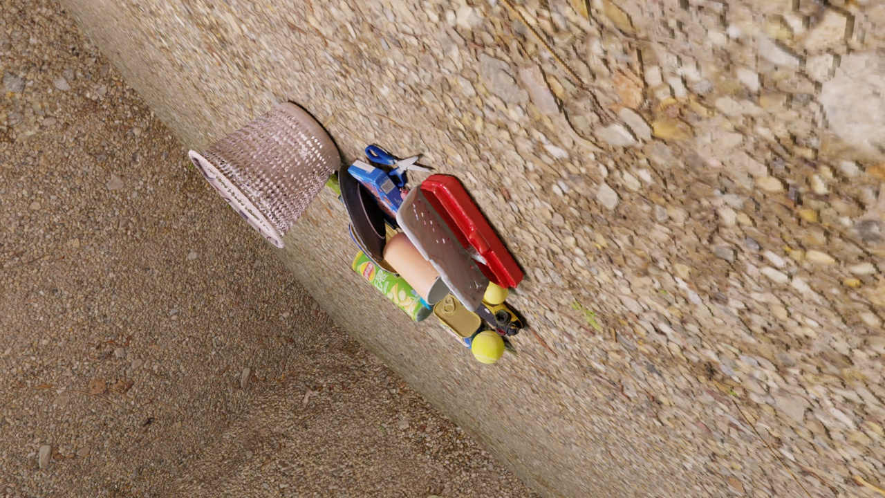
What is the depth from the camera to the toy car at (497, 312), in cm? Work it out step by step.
Edge pixels: (485, 291), (526, 326)
Actual size across the view ≈ 9.4 cm
Apparent size = √((526 − 485)² + (326 − 291)²) = 54 px
Focal length ≈ 630 px
Depth = focal length × actual size / apparent size = 630 × 9.4 / 54 = 109.7 cm
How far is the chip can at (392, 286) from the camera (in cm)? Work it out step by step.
Edge pixels: (356, 254), (428, 316)
Actual size across the view ≈ 22.0 cm
Apparent size = √((428 − 356)² + (316 − 254)²) = 95 px
Depth = focal length × actual size / apparent size = 630 × 22.0 / 95 = 145.9 cm
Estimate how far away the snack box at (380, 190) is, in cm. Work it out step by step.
Edge pixels: (349, 166), (396, 221)
Actual size across the view ≈ 12.1 cm
Apparent size = √((396 − 349)² + (221 − 166)²) = 72 px
Depth = focal length × actual size / apparent size = 630 × 12.1 / 72 = 105.9 cm
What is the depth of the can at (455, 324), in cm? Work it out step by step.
Edge pixels: (437, 303), (476, 334)
Actual size across the view ≈ 10.3 cm
Apparent size = √((476 − 437)² + (334 − 303)²) = 50 px
Depth = focal length × actual size / apparent size = 630 × 10.3 / 50 = 129.8 cm
